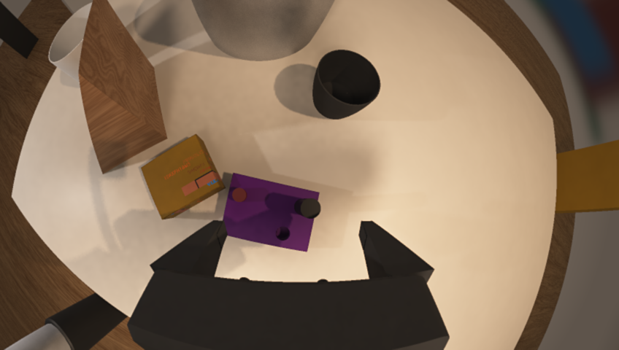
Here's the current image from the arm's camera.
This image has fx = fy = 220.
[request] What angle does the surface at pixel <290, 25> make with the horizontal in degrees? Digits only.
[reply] 86
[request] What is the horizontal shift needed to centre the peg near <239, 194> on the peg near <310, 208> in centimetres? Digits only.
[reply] 6.3
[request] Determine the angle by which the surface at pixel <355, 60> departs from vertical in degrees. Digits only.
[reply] 3
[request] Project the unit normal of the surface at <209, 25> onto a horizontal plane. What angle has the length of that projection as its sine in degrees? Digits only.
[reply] 83
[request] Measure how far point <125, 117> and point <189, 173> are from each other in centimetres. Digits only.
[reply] 8.2
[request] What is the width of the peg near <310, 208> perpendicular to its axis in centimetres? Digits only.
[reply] 1.7
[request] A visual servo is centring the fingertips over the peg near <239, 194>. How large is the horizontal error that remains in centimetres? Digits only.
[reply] 5.0
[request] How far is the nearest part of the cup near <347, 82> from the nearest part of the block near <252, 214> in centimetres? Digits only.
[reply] 8.5
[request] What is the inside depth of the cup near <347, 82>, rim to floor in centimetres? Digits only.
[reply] 5.8
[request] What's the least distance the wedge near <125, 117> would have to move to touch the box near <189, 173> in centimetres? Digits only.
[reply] 2.7
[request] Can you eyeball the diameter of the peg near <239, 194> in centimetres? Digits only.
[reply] 1.3
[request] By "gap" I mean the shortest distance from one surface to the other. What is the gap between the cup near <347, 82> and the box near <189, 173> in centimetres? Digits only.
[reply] 12.8
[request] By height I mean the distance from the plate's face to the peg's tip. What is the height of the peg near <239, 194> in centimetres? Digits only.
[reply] 1.1
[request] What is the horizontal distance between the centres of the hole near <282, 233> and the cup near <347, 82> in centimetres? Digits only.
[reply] 16.7
